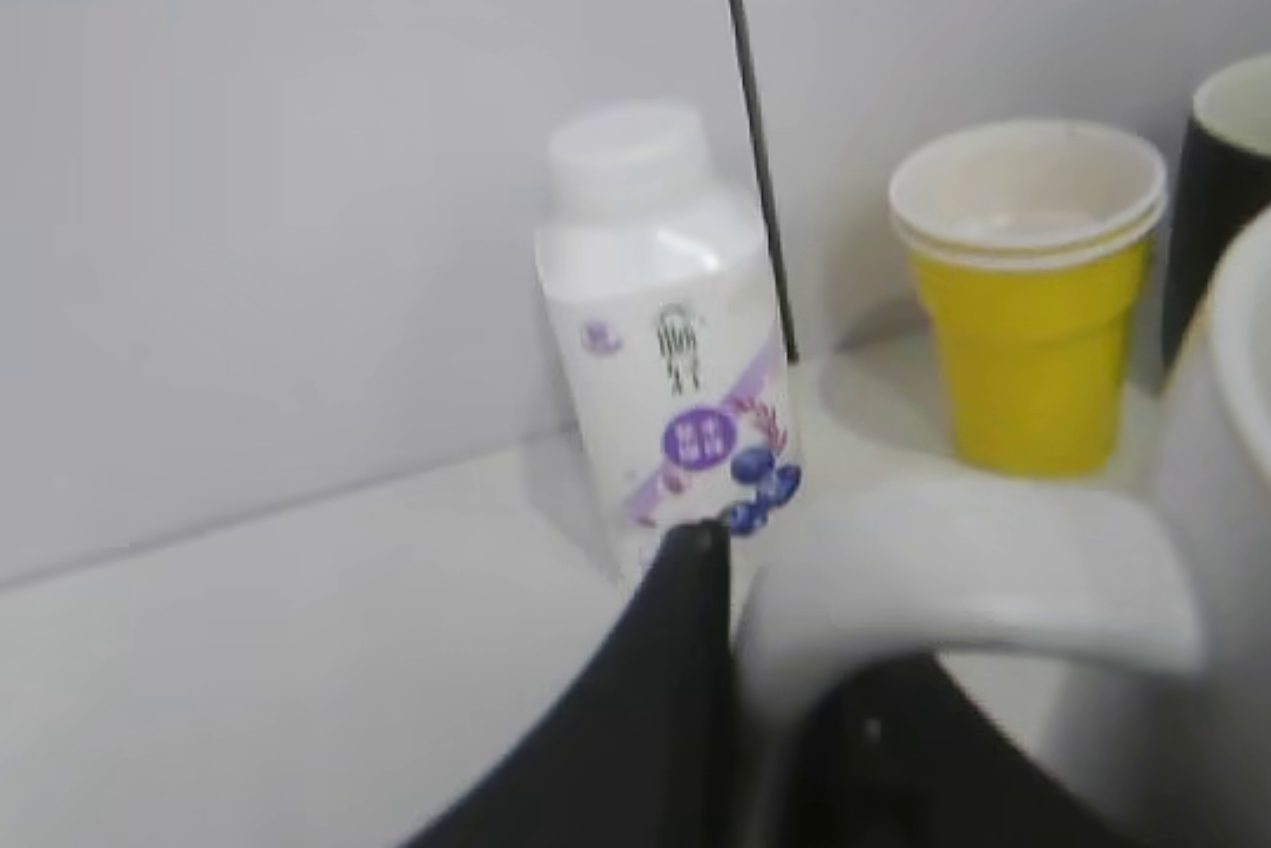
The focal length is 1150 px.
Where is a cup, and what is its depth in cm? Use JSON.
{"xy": [1063, 280], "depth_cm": 28.9}
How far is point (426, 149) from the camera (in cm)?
34.0
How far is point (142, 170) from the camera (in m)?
0.322
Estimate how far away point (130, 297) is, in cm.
33.6
